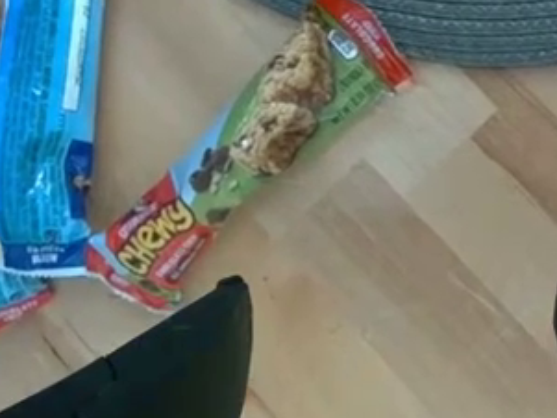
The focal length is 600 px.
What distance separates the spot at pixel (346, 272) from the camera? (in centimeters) 20.9
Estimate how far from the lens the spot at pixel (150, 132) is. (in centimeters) 23.1
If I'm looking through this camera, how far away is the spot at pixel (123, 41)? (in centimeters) 23.3
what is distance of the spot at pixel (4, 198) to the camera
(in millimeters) 215
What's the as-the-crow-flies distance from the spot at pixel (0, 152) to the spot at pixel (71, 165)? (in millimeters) 22
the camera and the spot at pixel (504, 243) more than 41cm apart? no
